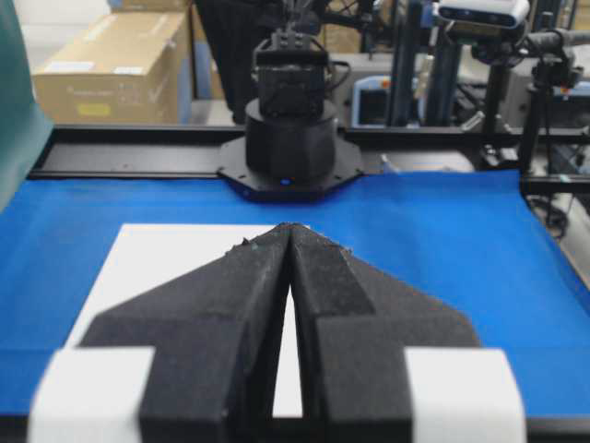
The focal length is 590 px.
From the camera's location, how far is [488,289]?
0.356 ft

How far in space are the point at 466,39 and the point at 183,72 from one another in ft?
8.361

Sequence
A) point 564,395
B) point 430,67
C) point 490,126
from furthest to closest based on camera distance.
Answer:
point 430,67, point 490,126, point 564,395

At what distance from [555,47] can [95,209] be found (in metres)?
0.614

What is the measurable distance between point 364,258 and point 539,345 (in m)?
0.546

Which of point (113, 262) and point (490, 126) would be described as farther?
point (490, 126)

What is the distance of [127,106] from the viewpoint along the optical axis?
2.223 metres

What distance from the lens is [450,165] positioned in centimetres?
84.9

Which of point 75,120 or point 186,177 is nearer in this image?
point 186,177

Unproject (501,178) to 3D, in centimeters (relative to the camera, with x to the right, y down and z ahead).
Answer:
(28.6, -5.3, 77.6)

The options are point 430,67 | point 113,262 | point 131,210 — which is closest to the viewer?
point 113,262

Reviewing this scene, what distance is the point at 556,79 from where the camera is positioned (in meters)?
0.768

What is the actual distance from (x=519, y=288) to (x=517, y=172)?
0.725 m

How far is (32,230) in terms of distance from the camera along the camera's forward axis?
68.2cm

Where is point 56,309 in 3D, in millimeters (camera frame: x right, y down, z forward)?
(-39, 15, 99)

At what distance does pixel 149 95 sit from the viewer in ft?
7.292

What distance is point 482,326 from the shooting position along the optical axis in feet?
0.367

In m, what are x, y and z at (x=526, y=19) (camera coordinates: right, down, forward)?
(0.230, -0.189, 0.557)

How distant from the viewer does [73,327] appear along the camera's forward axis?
106 millimetres

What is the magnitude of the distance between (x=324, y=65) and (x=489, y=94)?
1.121 ft

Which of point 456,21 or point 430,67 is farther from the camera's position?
point 430,67

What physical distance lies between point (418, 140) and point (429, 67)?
39.21 inches

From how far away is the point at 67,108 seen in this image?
86.57 inches
